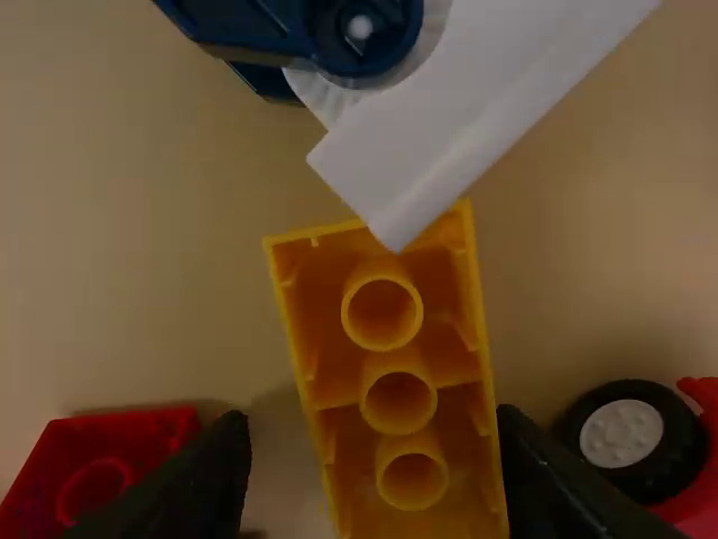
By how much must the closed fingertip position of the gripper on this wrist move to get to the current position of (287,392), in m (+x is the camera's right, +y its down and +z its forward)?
(-0.019, -0.008, 0.004)

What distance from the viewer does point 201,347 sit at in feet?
0.32

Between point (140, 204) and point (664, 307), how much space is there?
114 mm

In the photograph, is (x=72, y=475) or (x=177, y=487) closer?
(x=177, y=487)

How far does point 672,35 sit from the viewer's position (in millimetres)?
83

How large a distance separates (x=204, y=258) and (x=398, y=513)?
0.07 meters

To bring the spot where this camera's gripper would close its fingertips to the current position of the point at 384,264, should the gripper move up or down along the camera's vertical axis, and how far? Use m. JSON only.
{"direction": "up", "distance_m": 0.036}

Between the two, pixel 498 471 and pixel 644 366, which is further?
pixel 644 366

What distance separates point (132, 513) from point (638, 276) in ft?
0.33

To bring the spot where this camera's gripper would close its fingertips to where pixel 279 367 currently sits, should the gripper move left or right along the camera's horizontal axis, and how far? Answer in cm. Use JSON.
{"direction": "left", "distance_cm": 2.0}

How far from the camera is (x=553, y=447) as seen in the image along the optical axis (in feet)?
0.24

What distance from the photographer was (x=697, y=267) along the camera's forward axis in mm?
94

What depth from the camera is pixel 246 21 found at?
2.03 inches

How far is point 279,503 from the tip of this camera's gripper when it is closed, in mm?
33

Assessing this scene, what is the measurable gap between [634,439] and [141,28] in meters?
0.12

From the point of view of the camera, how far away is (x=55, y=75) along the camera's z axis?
8.2 centimetres

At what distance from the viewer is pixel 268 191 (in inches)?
3.48

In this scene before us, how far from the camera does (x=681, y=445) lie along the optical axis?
73 millimetres

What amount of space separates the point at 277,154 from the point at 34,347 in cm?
6.9

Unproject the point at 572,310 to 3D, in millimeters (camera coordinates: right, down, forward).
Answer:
(45, 8, 96)

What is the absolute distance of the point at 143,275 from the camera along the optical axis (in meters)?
0.09

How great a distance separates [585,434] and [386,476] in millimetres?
40

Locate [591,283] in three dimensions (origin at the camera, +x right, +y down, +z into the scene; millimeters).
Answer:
(48, 2, 94)

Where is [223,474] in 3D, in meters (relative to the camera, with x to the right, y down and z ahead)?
(-0.026, 0.036, 0.079)
